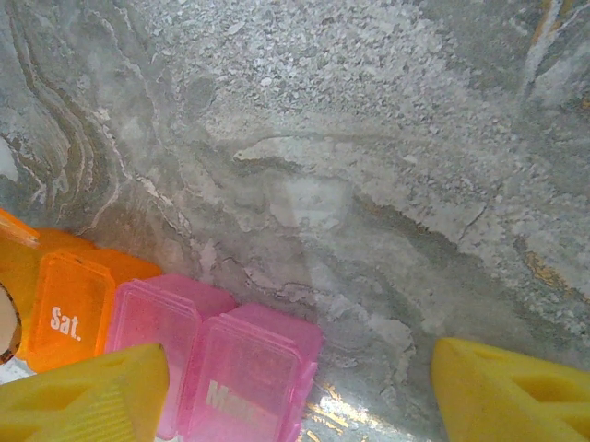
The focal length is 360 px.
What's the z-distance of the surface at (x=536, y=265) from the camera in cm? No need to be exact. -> 9 cm.
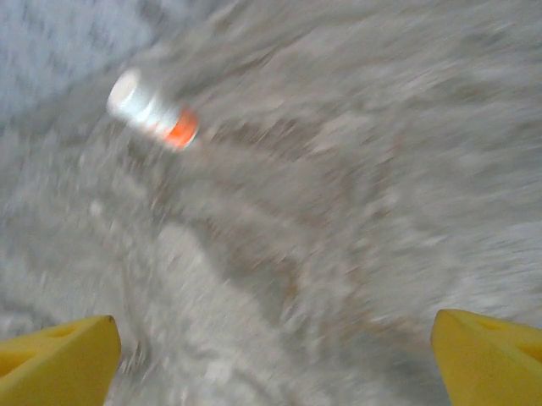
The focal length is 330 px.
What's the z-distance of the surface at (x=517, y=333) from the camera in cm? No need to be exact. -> 7 cm.
